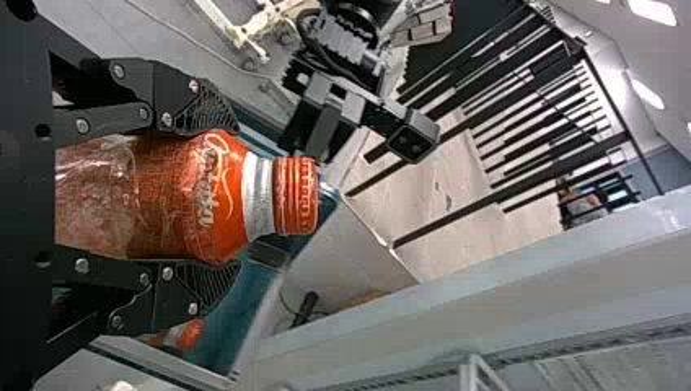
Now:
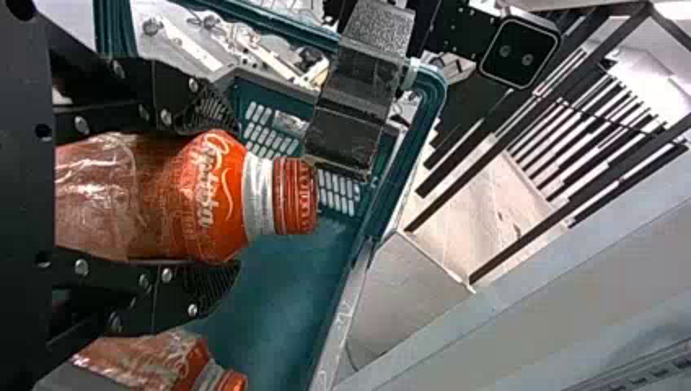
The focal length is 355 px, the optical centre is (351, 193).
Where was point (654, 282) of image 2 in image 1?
[456, 328]
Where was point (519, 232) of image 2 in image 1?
[449, 202]
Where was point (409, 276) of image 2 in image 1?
[343, 234]
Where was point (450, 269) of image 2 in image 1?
[378, 233]
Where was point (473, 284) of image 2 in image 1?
[396, 248]
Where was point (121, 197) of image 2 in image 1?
moved
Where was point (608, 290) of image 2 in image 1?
[432, 327]
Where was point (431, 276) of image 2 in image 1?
[361, 237]
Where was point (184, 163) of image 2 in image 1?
moved
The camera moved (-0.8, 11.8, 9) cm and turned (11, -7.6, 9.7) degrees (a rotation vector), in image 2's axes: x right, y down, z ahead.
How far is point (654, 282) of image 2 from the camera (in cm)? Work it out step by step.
In image 1: (456, 328)
Lens distortion: small
Without the rotation = (456, 328) rotated by (-11, 7.6, -9.7) degrees = (555, 396)
Shift in y = 396 - 282 = 114 px
Pixels from centre = 396 - 193 = 203 px
Depth = (focal length * move down - pixels from centre * move ahead) / shift = (355 * 11.8 - 203 * 9) / 114 = (4189 - 1827) / 114 = 2362 / 114 = 20.7 cm
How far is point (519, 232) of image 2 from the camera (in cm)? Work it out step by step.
In image 1: (449, 202)
Lens distortion: small
Without the rotation = (449, 202) rotated by (-11, 7.6, -9.7) degrees = (510, 251)
Shift in y = 251 - 232 = 19 px
Pixels from centre = 251 - 193 = 58 px
Depth = (focal length * move down - pixels from centre * move ahead) / shift = (355 * 11.8 - 58 * 9) / 19 = (4189 - 522) / 19 = 3667 / 19 = 193.0 cm
